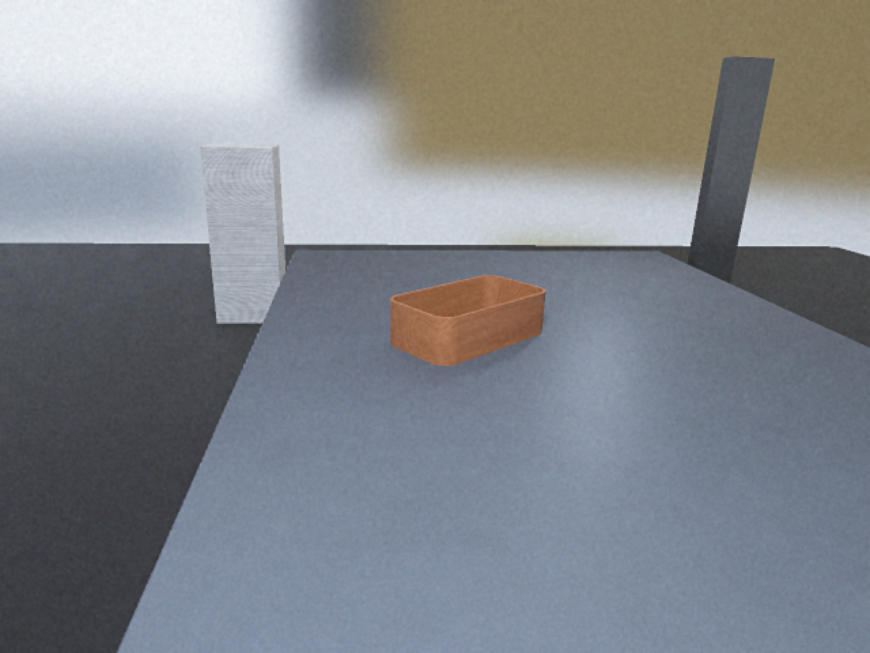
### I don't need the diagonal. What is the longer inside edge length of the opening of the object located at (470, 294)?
206 millimeters

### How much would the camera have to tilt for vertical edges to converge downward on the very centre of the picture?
71°

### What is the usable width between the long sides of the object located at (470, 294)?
110 millimeters

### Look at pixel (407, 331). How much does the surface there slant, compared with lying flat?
90°

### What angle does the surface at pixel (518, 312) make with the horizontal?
90°

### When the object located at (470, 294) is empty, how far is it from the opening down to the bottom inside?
59 millimeters

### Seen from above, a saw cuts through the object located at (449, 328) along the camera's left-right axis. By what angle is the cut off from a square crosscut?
46°

